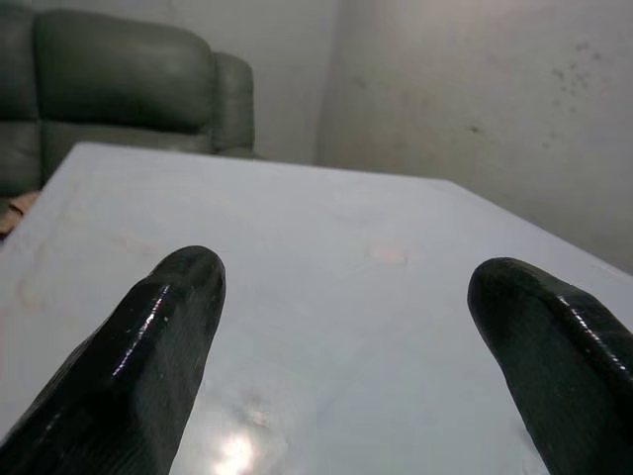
(1) what is distance between pixel x=475, y=146 and pixel x=308, y=351
Give it in centimeters.
Solution: That's roughly 84.2 cm.
(2) How far away does pixel x=308, y=351 sit from the point where this was shot (centimeters)?
Solution: It's 29.6 cm away.
(3) Check: pixel x=305, y=410 nearer than 10 cm to camera?
Solution: no
(4) quick check: pixel x=499, y=210 or pixel x=475, y=146 closer to cam?
Solution: Pixel x=499, y=210, I think.
